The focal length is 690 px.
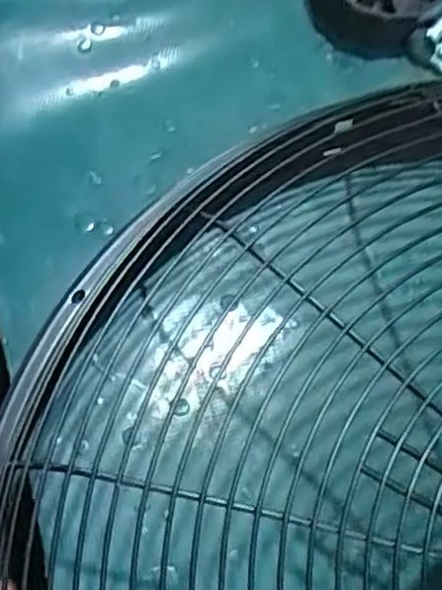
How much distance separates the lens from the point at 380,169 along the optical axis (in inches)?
12.81

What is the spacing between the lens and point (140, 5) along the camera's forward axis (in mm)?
382

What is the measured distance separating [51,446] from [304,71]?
0.753 ft

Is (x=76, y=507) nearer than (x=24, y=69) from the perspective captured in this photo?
Yes

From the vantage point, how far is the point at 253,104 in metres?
0.360

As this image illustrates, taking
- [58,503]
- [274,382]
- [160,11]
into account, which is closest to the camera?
[58,503]

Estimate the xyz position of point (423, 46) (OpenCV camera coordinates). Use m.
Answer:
(0.102, -0.124, 0.378)

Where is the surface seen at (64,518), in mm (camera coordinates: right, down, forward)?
(-63, 90, 264)

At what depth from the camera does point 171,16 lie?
1.232 ft

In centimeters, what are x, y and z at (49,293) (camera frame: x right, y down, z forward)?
(-7.6, -0.1, 30.5)

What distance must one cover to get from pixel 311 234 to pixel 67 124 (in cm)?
12.3

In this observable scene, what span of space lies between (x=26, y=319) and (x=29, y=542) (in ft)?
0.314

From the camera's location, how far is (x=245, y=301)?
309mm

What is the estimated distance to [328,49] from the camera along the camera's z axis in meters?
0.373

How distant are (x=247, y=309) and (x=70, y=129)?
116 mm

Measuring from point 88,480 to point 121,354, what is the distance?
0.056 metres

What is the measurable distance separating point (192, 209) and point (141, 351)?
0.064 metres

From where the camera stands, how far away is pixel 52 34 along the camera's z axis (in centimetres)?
36.0

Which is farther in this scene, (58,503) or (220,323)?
(220,323)

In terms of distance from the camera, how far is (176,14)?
1.242 feet

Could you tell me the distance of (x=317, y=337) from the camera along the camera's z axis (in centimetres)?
29.8

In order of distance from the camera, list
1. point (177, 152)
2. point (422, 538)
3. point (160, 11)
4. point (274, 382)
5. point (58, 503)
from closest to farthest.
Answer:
point (422, 538), point (58, 503), point (274, 382), point (177, 152), point (160, 11)

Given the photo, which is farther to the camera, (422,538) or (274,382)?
(274,382)
